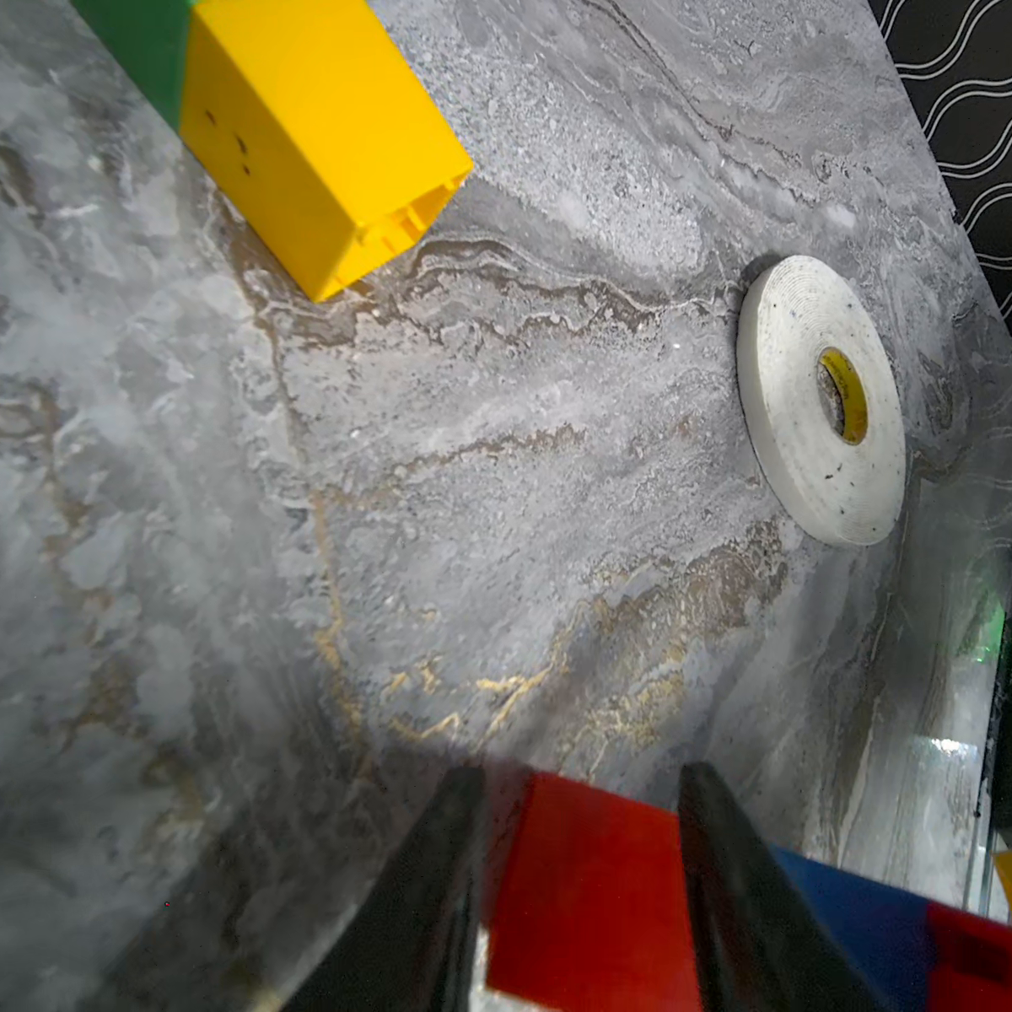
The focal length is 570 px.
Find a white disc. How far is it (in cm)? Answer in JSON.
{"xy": [823, 412], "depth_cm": 23.3}
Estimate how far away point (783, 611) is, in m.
0.209
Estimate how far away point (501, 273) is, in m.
0.157
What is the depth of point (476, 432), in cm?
14.2
